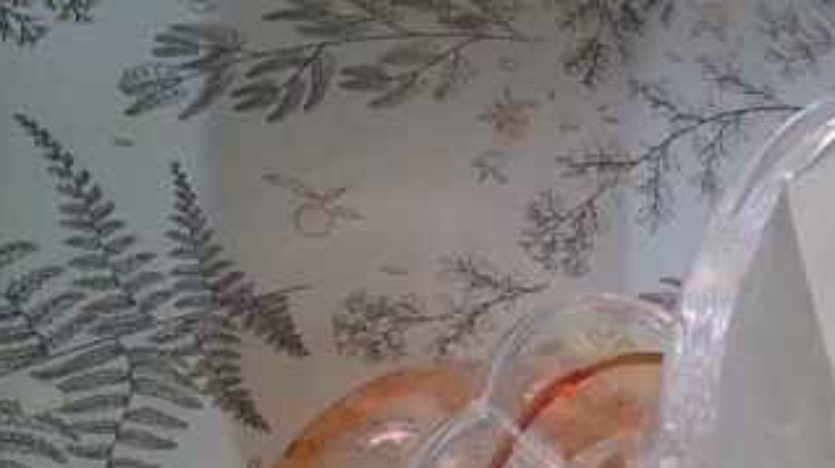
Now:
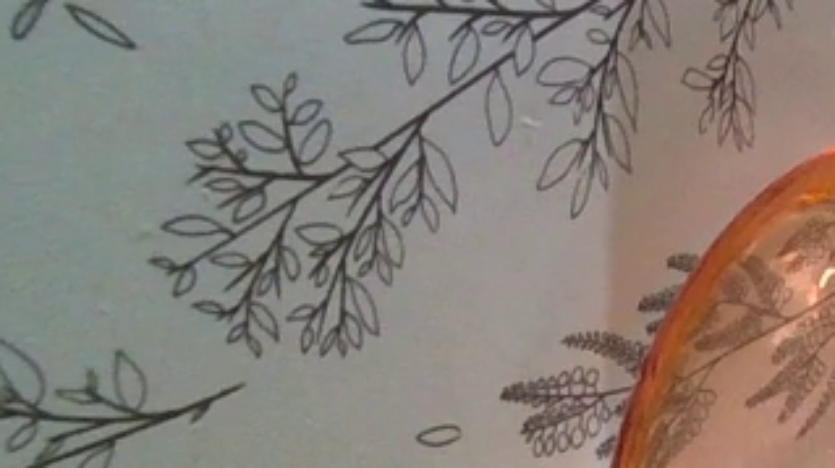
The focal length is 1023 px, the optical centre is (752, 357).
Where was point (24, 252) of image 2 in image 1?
[488, 238]
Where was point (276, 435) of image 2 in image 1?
[561, 301]
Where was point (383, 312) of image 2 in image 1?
[589, 263]
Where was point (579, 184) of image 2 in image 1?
[653, 221]
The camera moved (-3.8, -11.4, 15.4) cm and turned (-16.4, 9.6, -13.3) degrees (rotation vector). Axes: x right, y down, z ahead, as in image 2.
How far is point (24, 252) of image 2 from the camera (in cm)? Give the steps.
Match in image 1: (488, 238)
Lens distortion: too large to triangulate
Depth by eye ~ 7.7 cm
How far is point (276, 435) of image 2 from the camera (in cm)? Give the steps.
Match in image 1: (561, 301)
Lens distortion: small
Without the rotation = (561, 301) rotated by (16.4, -9.6, 13.3) degrees = (414, -85)
Parallax in y = -85 - 435 = -520 px
Pixels from centre = -85 - 357 = -442 px
Depth = (focal length * move down - pixels from centre * move ahead) / parallax = (1023 * (-11.4) - (-442) * 15.4) / (-520) = (-11662.2 - (-6806.8)) / (-520) = -4855.4 / (-520) = 9.3 cm
